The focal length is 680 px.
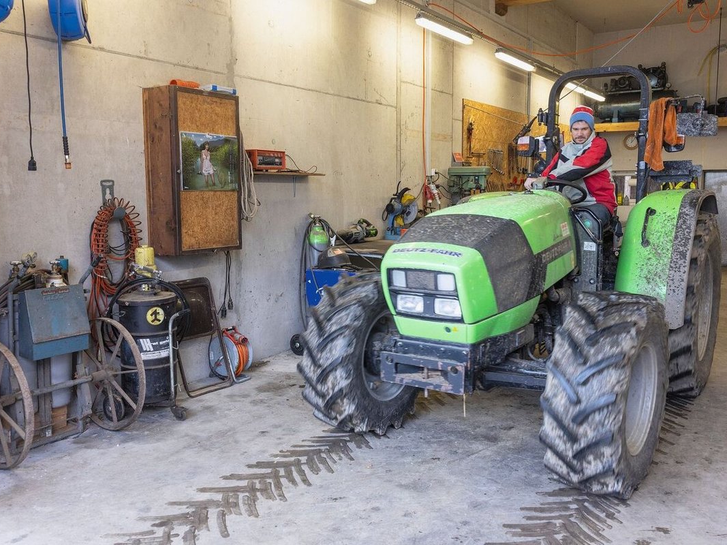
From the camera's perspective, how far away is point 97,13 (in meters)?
4.00

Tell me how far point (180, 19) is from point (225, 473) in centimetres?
302

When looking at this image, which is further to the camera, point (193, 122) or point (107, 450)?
point (193, 122)

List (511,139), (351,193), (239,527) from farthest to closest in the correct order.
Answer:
1. (511,139)
2. (351,193)
3. (239,527)

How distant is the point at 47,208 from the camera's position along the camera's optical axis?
3828 millimetres

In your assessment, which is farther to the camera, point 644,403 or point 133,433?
point 133,433

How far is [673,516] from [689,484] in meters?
0.37

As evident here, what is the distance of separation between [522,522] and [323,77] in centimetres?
429

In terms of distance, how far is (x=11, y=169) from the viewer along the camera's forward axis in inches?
144

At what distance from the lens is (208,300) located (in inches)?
186

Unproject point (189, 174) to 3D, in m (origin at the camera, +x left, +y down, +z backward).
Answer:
(1.11, -0.63, -4.35)

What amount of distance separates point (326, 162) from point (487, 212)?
3.13 meters

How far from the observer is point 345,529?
2656 mm

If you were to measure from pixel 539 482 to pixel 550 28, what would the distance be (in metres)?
9.79

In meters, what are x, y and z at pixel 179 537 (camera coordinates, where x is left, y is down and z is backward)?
(0.70, 1.01, -2.60)

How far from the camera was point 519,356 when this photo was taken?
3.35 meters

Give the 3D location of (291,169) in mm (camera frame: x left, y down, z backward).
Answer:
(589, -842, -5532)

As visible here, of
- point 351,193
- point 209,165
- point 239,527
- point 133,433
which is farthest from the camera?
point 351,193

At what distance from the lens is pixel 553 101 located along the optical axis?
4.29 meters

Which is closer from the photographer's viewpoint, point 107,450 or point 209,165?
point 107,450

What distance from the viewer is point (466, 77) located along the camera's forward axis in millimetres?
8420

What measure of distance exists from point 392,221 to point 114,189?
3.21 metres

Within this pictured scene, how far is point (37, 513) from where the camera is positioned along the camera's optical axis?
2.82m
